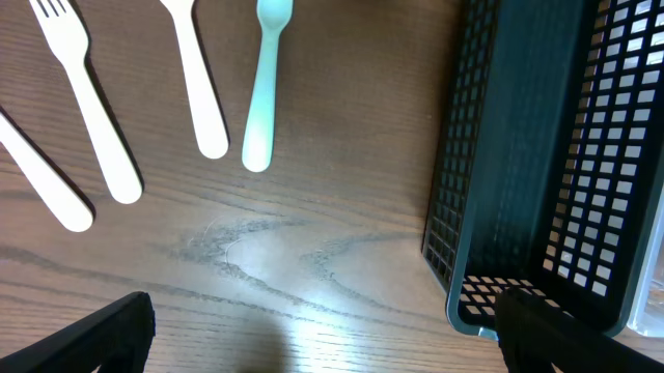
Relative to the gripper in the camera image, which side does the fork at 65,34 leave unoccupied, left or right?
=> right
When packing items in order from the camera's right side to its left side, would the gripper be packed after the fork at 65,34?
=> no
